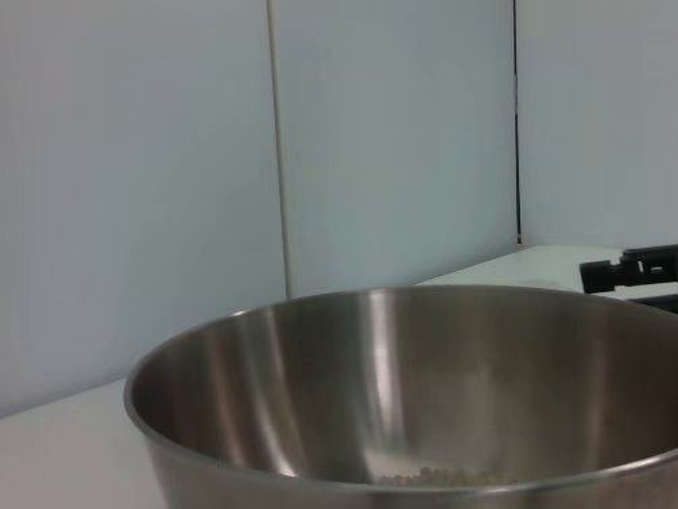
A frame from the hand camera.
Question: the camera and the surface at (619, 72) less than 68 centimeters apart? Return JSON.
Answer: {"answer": false}

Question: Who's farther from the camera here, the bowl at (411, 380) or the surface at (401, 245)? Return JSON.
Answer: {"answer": "surface at (401, 245)"}

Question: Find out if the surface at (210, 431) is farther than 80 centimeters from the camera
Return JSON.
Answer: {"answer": false}

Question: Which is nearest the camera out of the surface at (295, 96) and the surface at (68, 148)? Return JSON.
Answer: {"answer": "surface at (68, 148)"}

